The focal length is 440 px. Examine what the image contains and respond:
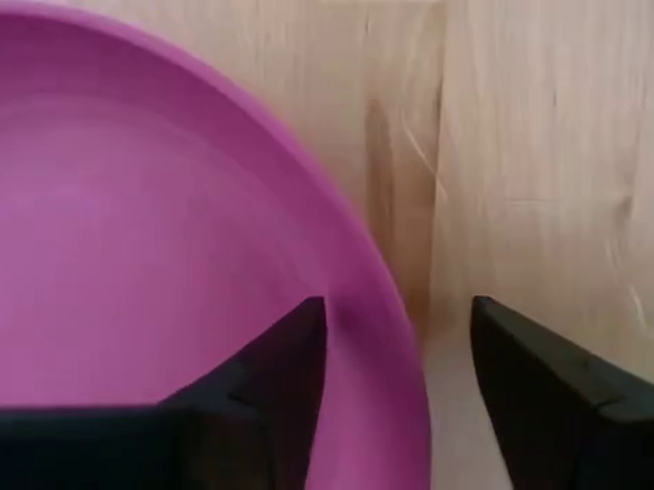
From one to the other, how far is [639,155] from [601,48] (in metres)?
0.025

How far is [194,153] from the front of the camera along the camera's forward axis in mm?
107

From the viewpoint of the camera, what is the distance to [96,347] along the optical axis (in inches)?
4.74

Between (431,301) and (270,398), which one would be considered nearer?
(270,398)

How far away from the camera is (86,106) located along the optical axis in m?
0.107

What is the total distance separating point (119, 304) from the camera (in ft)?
0.386

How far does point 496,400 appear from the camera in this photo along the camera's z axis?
0.092m

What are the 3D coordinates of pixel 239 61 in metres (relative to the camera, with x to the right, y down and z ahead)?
(-0.021, -0.045, 0.110)

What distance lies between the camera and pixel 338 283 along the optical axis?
105mm

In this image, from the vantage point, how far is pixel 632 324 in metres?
0.097

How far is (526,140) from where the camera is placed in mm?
97

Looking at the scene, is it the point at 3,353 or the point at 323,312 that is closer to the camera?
the point at 323,312

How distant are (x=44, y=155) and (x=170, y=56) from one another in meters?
0.040

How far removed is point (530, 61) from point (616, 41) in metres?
0.018

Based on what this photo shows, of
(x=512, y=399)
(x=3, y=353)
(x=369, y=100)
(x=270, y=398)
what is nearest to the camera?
(x=270, y=398)

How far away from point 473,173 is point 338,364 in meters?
0.056

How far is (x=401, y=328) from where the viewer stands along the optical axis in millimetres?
102

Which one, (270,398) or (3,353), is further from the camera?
(3,353)

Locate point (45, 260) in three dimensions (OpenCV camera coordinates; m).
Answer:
(-0.072, 0.004, 0.119)

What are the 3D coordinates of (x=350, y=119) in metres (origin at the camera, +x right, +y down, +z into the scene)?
(0.006, -0.030, 0.106)

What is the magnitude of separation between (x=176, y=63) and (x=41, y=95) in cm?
3.3

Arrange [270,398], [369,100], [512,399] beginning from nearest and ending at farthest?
[270,398], [512,399], [369,100]

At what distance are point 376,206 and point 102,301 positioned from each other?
75 millimetres
